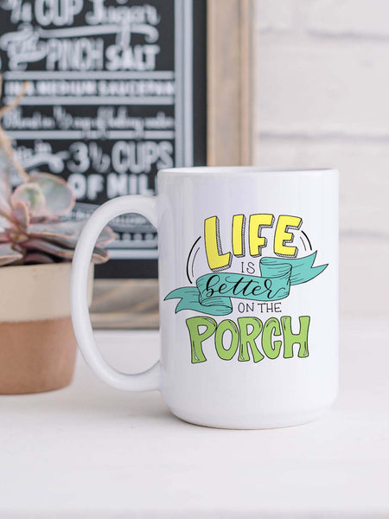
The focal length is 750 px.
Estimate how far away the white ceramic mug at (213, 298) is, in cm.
48.9
